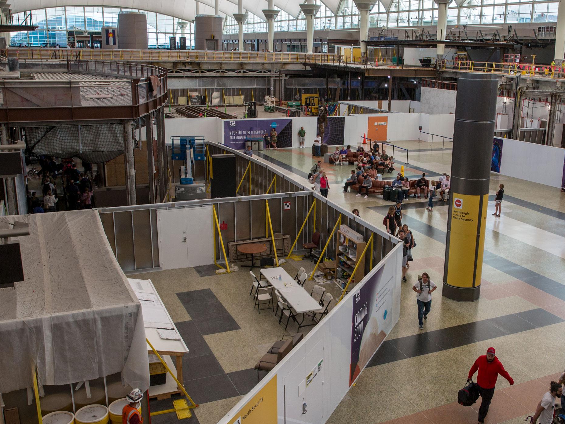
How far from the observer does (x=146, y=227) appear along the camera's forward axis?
652 inches

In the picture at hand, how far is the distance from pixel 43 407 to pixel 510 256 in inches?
541

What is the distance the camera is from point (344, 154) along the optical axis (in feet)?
110

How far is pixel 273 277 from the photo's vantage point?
554 inches

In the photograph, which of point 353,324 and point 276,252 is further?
point 276,252

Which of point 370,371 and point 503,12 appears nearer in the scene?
point 370,371

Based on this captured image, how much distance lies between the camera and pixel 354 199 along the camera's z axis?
2534 cm

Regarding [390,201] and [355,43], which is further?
[355,43]

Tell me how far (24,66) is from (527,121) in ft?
128

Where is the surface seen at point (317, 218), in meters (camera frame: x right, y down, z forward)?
(1.09, 0.20, 17.72)

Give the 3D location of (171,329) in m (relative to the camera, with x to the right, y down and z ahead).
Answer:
(-2.04, 2.18, 11.09)

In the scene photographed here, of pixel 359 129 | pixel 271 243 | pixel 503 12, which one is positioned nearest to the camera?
pixel 271 243

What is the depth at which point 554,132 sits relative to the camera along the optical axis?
36.7 metres

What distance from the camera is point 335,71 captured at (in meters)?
62.2

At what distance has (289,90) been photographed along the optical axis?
66.7 metres

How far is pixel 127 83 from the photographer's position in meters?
23.4

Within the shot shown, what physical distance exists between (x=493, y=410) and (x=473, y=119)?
689 centimetres

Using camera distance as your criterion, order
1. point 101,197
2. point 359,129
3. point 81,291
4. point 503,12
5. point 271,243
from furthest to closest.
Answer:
point 503,12
point 359,129
point 101,197
point 271,243
point 81,291

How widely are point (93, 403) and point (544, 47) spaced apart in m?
57.2

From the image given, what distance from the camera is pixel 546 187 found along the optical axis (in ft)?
91.0

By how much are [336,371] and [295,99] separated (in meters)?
58.6

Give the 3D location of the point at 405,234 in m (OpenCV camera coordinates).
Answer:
(3.39, 0.62, 15.76)

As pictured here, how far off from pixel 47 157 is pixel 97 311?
21882mm
